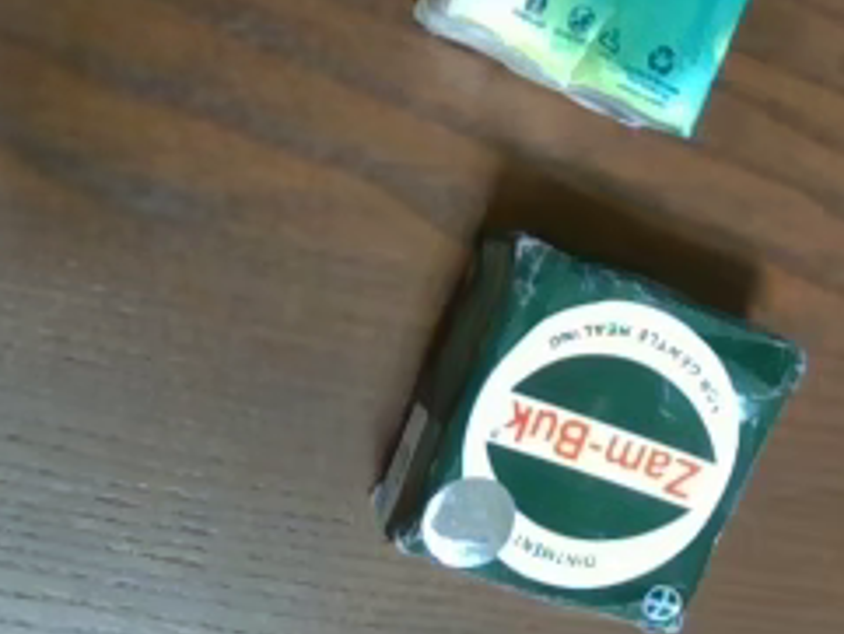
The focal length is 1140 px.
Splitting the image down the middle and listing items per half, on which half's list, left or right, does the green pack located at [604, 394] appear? Right.
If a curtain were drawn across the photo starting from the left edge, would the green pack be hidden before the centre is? No.
